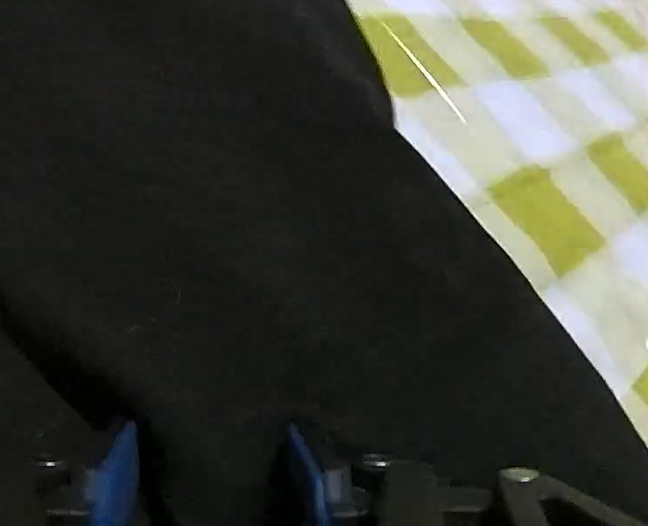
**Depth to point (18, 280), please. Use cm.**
13.9

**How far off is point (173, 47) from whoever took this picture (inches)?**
8.0

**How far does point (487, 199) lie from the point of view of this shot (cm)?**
25.9

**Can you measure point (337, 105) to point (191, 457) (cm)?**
12.9

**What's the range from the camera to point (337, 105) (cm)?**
21.4

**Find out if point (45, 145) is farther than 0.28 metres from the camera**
No

